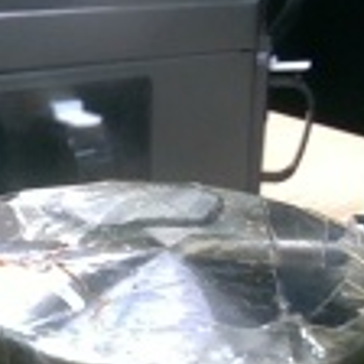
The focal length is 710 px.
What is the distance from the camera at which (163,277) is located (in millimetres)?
85

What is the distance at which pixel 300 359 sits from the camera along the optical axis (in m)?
0.07

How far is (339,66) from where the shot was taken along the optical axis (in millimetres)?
1660

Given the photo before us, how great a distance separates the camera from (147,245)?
92 mm

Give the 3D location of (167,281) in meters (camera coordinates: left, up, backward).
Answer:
(0.002, -0.012, -0.084)

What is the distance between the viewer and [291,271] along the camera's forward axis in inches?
3.52

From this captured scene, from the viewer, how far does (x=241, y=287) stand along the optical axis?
0.276 ft

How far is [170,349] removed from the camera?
7.1cm

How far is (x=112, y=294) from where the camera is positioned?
3.18 inches

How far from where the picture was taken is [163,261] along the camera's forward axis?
8.9 centimetres
